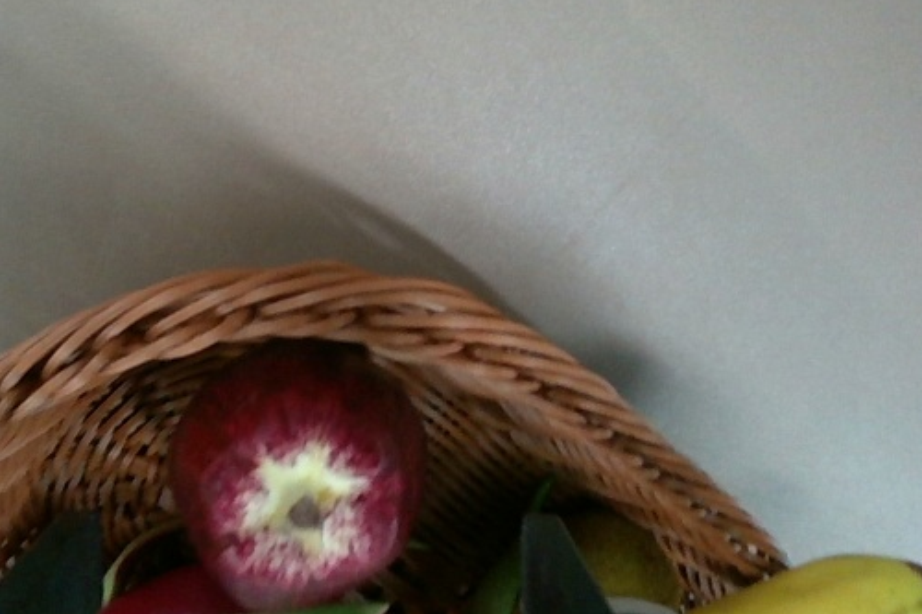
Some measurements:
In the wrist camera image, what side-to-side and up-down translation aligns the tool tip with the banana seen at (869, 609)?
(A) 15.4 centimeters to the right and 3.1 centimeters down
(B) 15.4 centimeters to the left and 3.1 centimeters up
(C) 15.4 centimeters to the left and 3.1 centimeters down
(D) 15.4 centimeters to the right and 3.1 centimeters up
(A) 15.4 centimeters to the right and 3.1 centimeters down
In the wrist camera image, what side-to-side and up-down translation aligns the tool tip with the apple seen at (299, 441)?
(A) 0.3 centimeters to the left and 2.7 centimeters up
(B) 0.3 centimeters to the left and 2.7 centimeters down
(A) 0.3 centimeters to the left and 2.7 centimeters up
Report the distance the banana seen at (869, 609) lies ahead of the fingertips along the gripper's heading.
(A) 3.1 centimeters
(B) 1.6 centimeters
(A) 3.1 centimeters
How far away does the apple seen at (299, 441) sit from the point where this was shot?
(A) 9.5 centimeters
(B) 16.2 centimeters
(B) 16.2 centimeters
